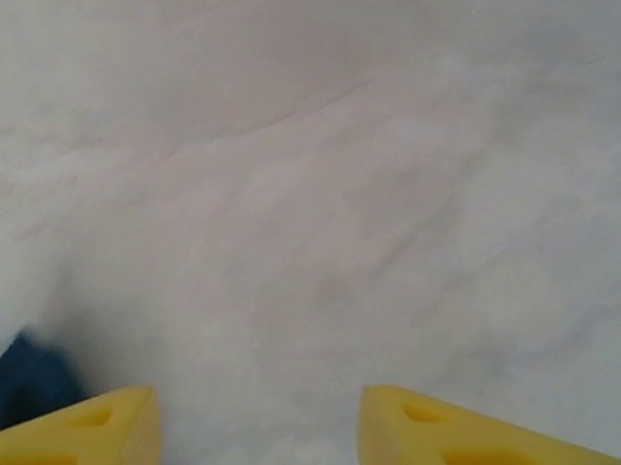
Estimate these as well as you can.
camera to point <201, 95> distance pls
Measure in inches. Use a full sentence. The camera is separated from point <201, 95> by 6.2 in.
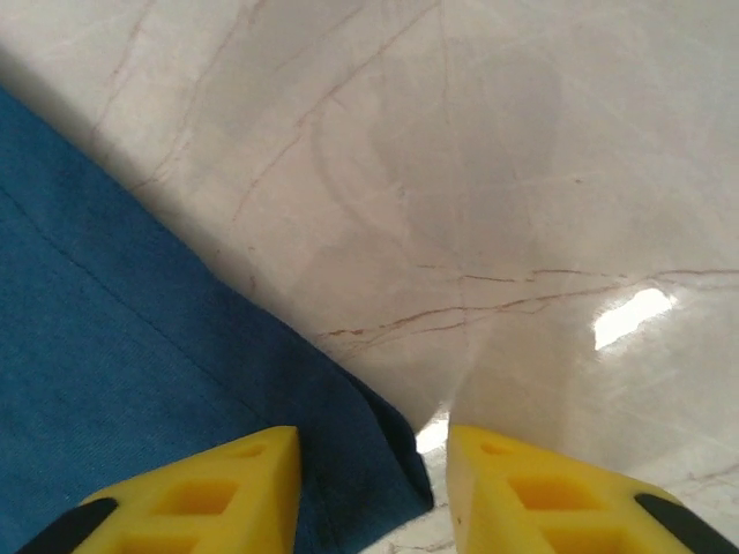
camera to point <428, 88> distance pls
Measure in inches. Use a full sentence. The camera is separated from point <428, 88> by 2.8 in.
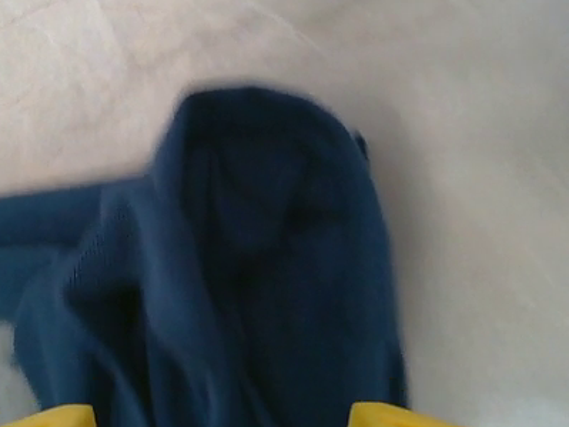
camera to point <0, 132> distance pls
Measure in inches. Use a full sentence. The camera is separated from point <0, 132> by 9.1 in.
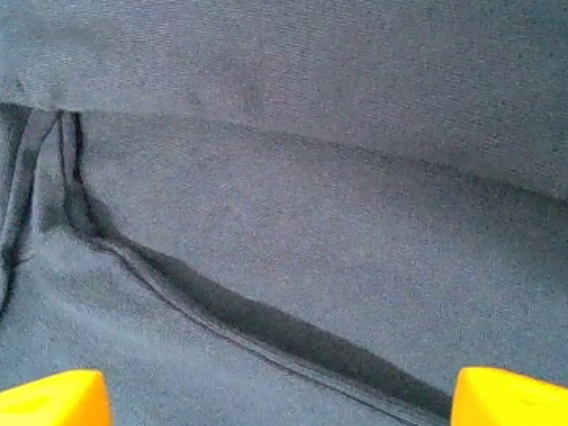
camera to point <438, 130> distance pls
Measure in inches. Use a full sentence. The camera is separated from point <438, 130> by 4.7 in.
